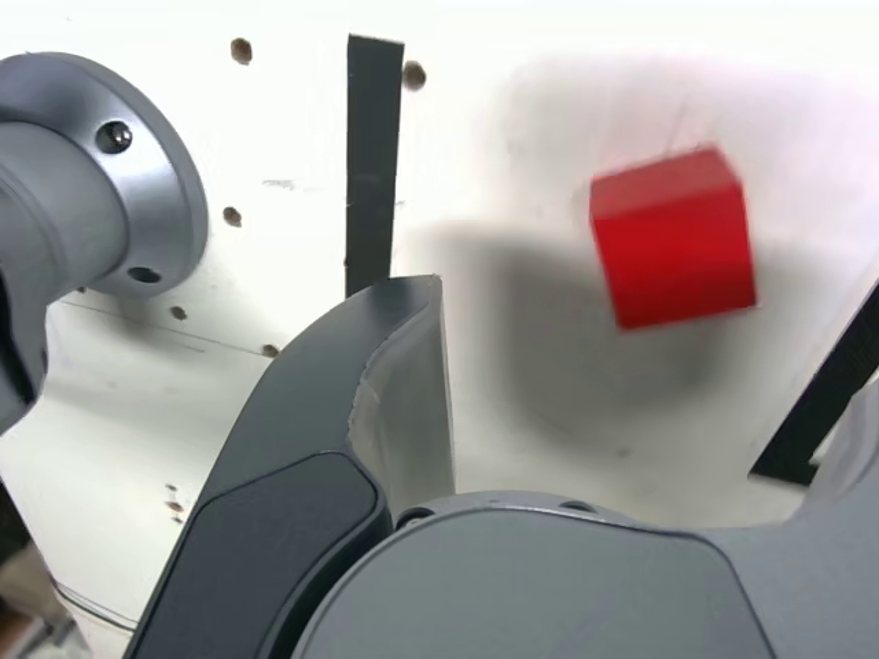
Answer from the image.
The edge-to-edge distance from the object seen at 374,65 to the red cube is 2.8 in.
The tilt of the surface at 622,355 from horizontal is 0°.
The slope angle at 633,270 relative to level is 0°.
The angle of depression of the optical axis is 54°.
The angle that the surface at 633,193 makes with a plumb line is 0°.
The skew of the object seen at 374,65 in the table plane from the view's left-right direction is 84°.
